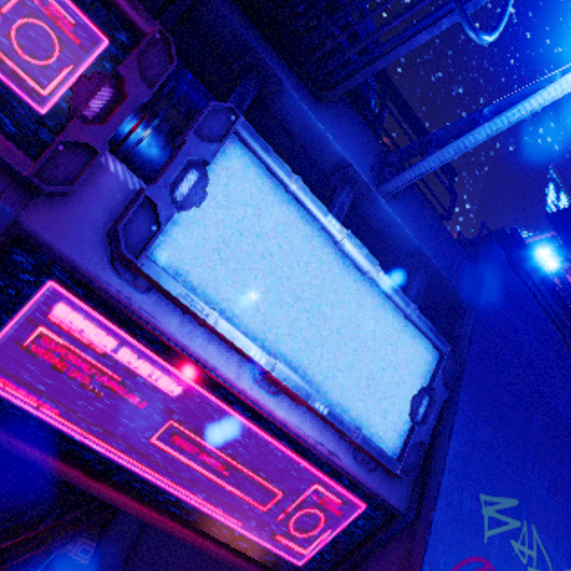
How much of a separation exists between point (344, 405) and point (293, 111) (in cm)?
310

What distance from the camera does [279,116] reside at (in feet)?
20.9

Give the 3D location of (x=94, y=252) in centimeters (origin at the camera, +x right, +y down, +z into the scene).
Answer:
(-138, -22, 437)

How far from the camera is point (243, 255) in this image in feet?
15.9

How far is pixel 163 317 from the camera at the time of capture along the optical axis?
182 inches

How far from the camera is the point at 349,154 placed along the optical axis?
6.49 m

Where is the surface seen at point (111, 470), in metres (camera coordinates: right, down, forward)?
(-1.52, 1.64, 5.01)

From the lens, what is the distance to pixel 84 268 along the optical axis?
4.29 metres

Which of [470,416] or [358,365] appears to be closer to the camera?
[358,365]

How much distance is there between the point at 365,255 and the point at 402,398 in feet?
5.02

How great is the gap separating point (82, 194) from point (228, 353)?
1674 millimetres

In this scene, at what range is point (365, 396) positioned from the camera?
552 centimetres

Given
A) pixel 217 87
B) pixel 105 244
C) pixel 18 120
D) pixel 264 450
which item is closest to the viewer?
pixel 18 120

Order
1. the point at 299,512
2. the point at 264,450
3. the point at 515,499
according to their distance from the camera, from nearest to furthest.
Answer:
the point at 264,450 < the point at 299,512 < the point at 515,499

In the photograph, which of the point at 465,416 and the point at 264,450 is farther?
the point at 465,416

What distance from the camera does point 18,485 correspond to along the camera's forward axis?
26035mm

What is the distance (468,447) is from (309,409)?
258cm

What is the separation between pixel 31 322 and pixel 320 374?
2405 mm

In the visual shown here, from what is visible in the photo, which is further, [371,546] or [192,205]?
[371,546]

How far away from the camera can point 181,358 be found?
479cm

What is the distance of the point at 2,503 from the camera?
25.7 meters

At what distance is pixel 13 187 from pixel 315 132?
10.7 ft

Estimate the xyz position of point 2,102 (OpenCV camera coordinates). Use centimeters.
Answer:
(-177, -113, 391)
